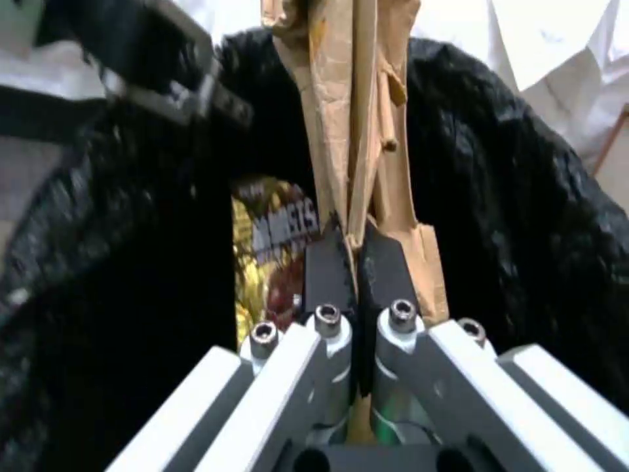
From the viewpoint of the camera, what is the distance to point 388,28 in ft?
0.449

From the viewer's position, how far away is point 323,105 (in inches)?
4.74

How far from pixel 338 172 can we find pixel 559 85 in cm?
66.4

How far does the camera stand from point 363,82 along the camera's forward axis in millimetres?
119

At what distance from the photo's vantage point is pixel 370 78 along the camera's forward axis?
0.117m

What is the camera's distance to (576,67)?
55.4cm

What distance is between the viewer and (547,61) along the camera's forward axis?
524 millimetres

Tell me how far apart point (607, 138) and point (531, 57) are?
0.310 m

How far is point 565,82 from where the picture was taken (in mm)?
576

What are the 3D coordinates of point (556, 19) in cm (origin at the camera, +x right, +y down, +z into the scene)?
(39.8, -26.5, 52.7)

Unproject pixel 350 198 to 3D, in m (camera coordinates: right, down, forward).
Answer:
(0.014, -0.011, 0.125)

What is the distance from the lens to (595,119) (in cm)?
71.9

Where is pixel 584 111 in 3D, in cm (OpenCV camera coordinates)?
(50.4, -17.3, 59.9)

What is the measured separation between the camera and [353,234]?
0.394ft
